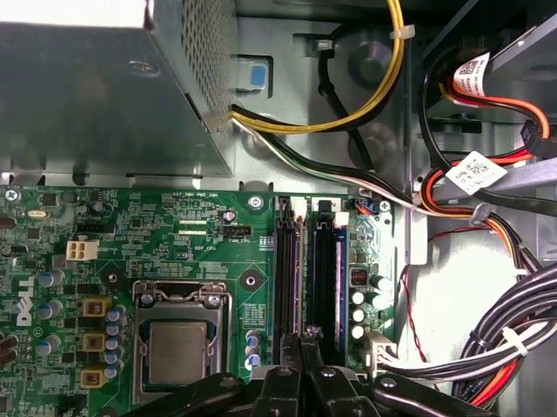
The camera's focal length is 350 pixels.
Depth reading at the green board at (201, 235)?
190 mm
What is the depth separation between the point at (87, 155) and the point at (485, 118), the farther of the two?
54 mm
How far does the point at (422, 195) lie from the point of view of this shot?
175 mm
